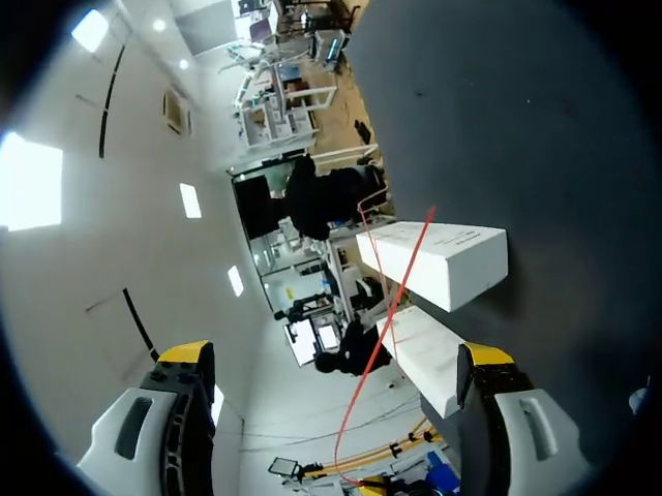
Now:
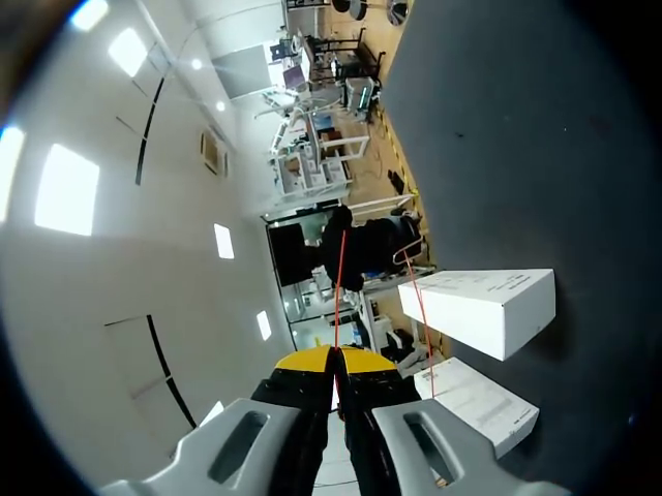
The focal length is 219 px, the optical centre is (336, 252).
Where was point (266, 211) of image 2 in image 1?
[231, 164]
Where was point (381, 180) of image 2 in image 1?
[347, 129]
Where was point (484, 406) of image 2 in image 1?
[442, 356]
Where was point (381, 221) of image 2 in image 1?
[345, 171]
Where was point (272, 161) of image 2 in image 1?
[236, 114]
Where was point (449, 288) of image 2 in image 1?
[401, 239]
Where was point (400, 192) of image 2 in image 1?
[367, 142]
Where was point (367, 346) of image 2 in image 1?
[337, 295]
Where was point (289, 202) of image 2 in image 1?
[254, 153]
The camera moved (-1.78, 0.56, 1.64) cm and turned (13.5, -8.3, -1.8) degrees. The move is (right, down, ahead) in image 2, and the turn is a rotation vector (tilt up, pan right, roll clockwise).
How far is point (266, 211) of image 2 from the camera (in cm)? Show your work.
In image 1: (231, 164)
Lens distortion: too large to triangulate
Depth ≈ 479.5 cm
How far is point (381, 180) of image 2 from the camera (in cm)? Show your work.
In image 1: (347, 129)
Lens distortion: too large to triangulate
Depth ≈ 274.1 cm
